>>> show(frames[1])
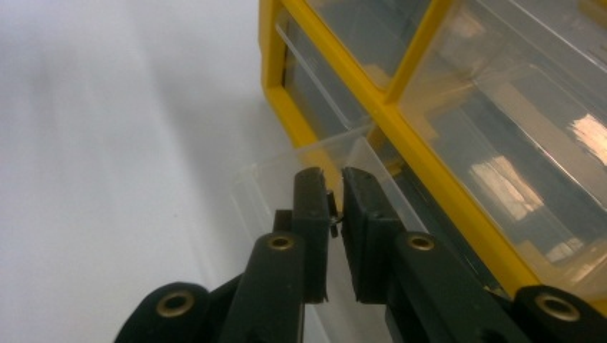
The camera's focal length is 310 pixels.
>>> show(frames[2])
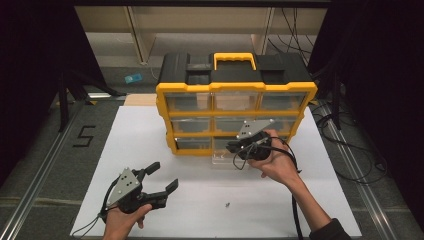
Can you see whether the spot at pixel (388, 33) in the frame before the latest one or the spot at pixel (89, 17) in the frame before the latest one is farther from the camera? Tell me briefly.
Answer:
Looks like the spot at pixel (89, 17) in the frame before the latest one.
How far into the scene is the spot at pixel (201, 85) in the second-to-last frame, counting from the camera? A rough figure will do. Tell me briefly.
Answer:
The camera is 32 centimetres from the spot at pixel (201, 85) in the second-to-last frame.
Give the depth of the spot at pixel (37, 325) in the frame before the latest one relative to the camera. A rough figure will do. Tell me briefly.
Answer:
Somewhere near 20 centimetres.
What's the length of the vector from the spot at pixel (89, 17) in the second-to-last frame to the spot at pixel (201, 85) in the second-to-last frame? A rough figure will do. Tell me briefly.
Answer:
It comes to 16 centimetres.
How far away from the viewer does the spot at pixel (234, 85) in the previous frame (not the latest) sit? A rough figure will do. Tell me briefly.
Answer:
Estimated at 33 centimetres.
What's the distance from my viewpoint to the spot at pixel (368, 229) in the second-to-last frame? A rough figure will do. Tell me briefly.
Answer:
Somewhere near 8 centimetres.
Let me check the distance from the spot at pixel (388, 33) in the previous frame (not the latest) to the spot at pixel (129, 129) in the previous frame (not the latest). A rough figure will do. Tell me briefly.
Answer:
It comes to 24 centimetres.
